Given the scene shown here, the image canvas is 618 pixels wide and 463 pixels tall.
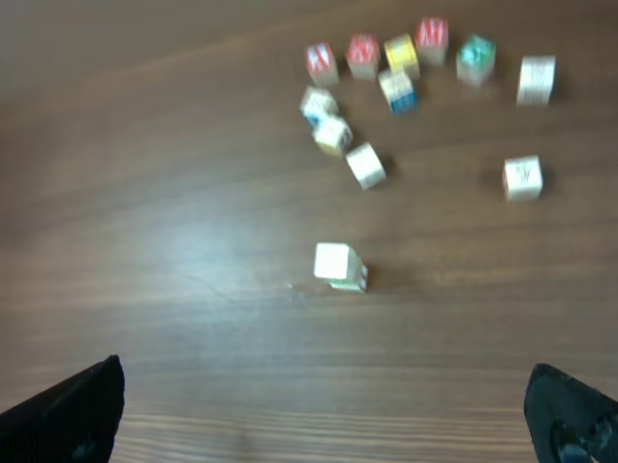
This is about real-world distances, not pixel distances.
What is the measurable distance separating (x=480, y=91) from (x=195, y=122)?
37.7cm

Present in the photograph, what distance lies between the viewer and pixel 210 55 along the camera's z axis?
2.014 ft

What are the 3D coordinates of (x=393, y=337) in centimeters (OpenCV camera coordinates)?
(8.7, 11.0, 42.8)

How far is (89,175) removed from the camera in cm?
63.7

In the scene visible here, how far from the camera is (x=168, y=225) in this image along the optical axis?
0.562 metres

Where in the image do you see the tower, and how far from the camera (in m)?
(339, 268), 0.375 m

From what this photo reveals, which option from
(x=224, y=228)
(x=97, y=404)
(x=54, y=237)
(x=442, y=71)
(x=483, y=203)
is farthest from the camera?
(x=54, y=237)

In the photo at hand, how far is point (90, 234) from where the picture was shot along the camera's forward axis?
0.607m

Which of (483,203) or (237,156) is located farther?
(237,156)

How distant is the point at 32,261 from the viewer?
0.634 m

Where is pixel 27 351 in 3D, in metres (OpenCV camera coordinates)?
(-0.393, 0.168, 0.594)

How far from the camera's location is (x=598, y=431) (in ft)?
0.225

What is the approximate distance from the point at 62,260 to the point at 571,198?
2.152 ft

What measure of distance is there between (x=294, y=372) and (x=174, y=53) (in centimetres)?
50.0

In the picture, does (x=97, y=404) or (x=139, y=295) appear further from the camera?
(x=139, y=295)

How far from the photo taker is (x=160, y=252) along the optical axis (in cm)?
55.6

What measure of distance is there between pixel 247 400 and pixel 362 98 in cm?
37.9

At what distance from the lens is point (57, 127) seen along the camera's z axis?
0.690m
